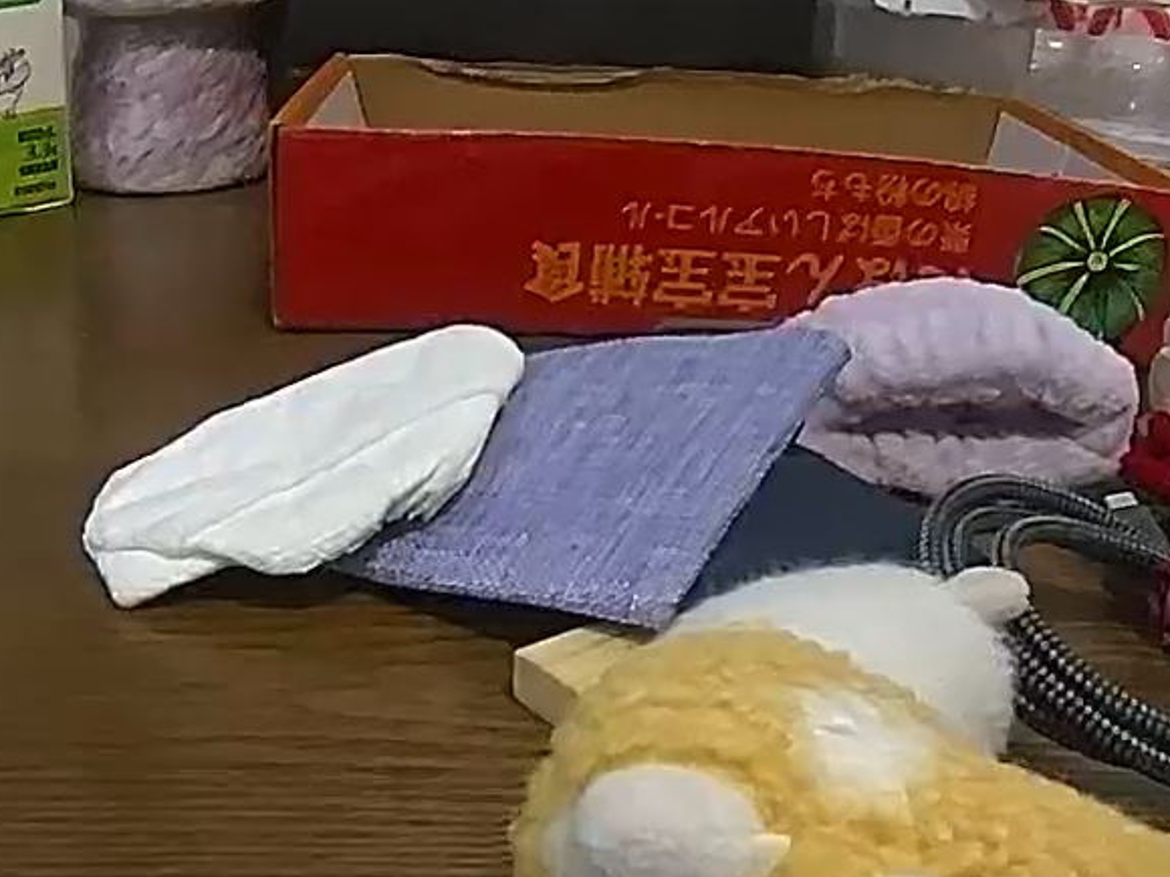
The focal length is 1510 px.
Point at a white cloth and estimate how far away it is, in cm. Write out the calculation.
Position in the image: (293, 490)
Edge pixels: (91, 562), (511, 391)
Span in the image = sqrt((511 - 91)**2 + (562 - 391)**2) = 453 px
Physical span ~ 10.5 cm
Distance from the camera = focal length * physical span / span in the image = 1510 * 10.5 / 453 = 35.0 cm
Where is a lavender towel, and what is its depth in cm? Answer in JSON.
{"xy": [975, 392], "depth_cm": 38.6}
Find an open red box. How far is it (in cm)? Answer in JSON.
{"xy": [700, 224], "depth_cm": 49.3}
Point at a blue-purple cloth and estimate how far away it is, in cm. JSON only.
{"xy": [620, 490], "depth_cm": 32.1}
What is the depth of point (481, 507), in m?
0.331
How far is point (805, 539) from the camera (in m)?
0.320
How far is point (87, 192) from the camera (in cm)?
68.9
